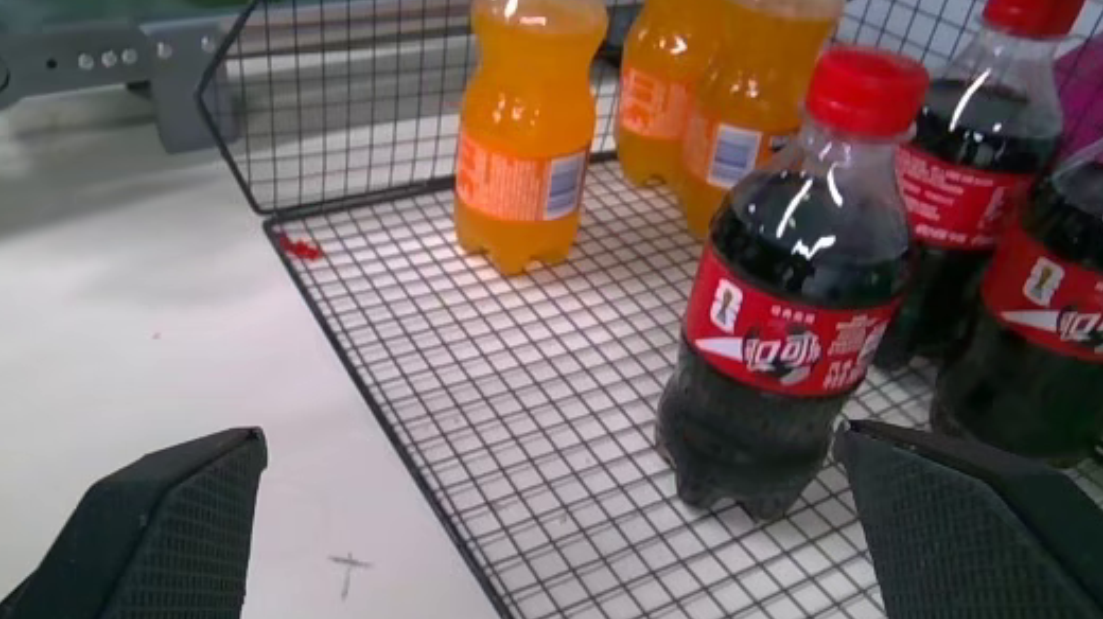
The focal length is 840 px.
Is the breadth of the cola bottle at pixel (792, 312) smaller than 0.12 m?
yes
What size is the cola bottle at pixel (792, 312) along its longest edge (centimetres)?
Roughly 14.6 cm.
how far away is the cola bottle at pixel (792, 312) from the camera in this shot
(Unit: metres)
It's about 0.248 m away.
